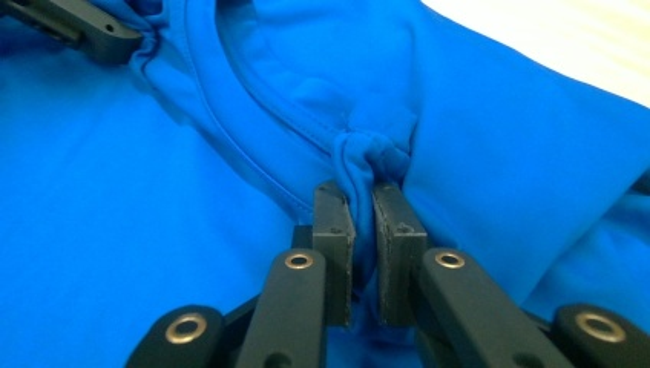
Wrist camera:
> Which of point (272, 22) and point (443, 108) is at the front, depth-wise?
1. point (443, 108)
2. point (272, 22)
1
> When you look at this photo, can you tell me which of the two, point (83, 273) or point (256, 22), is positioned farther away from the camera that took it?
1. point (83, 273)
2. point (256, 22)
2
> Find the difference in distance from the camera, point (105, 169) versus point (242, 255).
24 mm
